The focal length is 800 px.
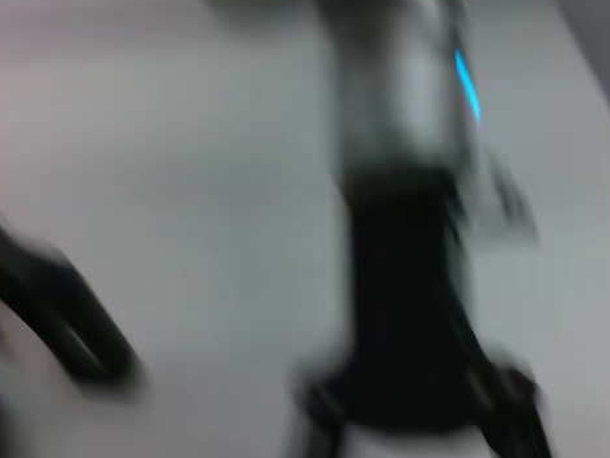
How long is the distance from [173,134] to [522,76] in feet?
1.039

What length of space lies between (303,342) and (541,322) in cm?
15.4

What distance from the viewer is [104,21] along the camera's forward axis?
0.761m

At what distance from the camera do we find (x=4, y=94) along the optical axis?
0.774 metres

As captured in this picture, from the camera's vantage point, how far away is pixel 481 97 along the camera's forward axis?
0.707 m

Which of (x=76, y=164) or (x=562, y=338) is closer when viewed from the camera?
(x=562, y=338)

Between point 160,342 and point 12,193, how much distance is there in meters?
0.222

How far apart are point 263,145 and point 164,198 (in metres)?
0.099

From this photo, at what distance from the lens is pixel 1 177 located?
67.7cm

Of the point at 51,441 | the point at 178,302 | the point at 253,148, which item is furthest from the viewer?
the point at 253,148

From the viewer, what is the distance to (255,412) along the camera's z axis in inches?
19.02

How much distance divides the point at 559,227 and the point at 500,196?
51 millimetres

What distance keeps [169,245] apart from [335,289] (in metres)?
0.135

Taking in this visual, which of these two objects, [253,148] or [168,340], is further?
[253,148]

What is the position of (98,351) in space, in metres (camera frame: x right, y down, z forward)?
(-0.118, 0.070, 0.454)

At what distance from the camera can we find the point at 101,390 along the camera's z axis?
1.653ft

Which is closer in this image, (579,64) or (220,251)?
(220,251)

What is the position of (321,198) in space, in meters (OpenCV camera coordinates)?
(0.013, -0.024, 0.625)

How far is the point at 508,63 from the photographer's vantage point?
2.439 ft

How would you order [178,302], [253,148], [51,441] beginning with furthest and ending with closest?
[253,148] > [178,302] > [51,441]

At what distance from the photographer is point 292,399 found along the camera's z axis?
0.488 meters

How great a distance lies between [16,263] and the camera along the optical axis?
1.349 ft

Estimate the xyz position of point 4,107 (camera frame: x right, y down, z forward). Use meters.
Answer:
(-0.283, -0.114, 0.756)
